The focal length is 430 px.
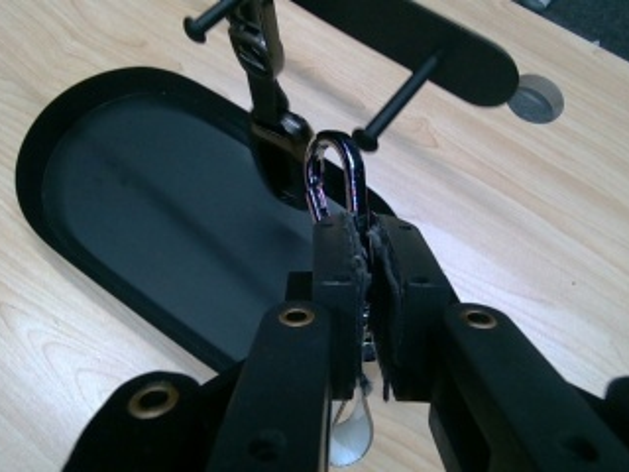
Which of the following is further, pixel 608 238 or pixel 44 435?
pixel 608 238

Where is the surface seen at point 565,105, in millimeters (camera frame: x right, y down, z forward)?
(213, -111, 353)

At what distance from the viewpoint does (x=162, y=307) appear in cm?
29.5

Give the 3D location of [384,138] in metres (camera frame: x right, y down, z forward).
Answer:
(0.056, -0.078, 0.340)

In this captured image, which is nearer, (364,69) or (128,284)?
(128,284)

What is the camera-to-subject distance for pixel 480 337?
0.224ft

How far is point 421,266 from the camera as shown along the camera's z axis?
85 mm

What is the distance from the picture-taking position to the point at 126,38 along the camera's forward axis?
1.201 ft

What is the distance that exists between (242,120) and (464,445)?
11.65 inches

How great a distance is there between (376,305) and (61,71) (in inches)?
14.72

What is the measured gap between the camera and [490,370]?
0.061 meters

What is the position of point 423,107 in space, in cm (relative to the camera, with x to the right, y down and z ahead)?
(9.0, -10.6, 35.0)

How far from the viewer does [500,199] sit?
324 mm

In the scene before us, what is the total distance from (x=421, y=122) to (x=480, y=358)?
30.9 centimetres

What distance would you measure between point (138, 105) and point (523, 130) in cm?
31.2

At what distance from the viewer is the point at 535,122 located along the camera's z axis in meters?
0.348

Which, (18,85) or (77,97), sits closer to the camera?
(77,97)

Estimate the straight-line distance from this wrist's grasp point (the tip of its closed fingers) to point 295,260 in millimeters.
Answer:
195

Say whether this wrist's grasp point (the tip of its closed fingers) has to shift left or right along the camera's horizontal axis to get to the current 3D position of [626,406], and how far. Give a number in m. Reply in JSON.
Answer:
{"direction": "right", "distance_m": 0.031}

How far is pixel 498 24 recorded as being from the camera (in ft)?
1.247

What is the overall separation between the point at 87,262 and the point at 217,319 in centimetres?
10.1

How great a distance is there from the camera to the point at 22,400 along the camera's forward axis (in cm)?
27.7

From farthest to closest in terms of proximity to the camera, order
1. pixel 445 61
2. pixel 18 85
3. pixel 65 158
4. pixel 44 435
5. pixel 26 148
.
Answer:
pixel 18 85
pixel 65 158
pixel 26 148
pixel 44 435
pixel 445 61

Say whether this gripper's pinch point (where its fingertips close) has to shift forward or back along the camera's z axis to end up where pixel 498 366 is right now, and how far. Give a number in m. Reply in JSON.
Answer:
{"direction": "back", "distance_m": 0.051}

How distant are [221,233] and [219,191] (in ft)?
0.107

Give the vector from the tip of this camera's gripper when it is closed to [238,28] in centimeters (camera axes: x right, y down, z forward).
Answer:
(-3.9, -8.0, 4.0)

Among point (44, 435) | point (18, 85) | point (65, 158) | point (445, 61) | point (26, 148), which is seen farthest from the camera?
point (18, 85)
